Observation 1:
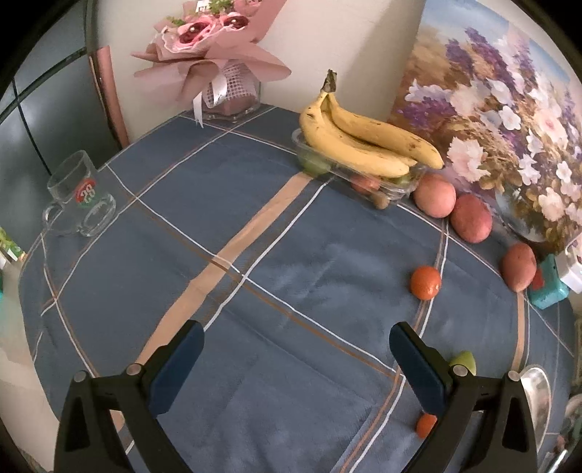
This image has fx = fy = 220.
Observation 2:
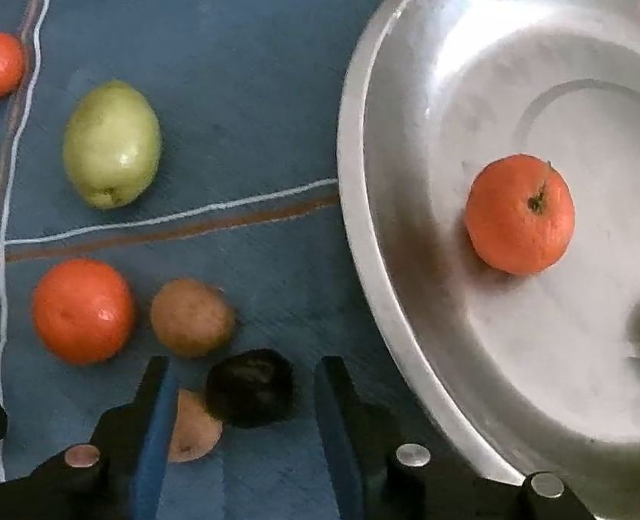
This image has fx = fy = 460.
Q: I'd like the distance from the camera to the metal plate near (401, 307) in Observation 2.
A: 0.113 m
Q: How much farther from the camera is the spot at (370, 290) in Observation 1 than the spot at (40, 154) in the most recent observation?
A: 0.051 m
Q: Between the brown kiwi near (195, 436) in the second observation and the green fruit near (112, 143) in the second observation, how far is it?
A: 0.098 m
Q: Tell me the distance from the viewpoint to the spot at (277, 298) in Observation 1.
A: 0.215 m
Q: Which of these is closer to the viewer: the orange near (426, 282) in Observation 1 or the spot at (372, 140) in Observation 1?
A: the orange near (426, 282) in Observation 1
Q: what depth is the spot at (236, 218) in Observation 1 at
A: 0.262 m
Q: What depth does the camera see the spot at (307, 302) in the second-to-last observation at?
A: 0.216 m
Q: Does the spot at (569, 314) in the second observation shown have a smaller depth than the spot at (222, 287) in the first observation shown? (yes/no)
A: yes
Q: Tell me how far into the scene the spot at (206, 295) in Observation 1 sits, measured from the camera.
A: 0.210 m
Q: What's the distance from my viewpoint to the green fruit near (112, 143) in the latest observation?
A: 0.139 m
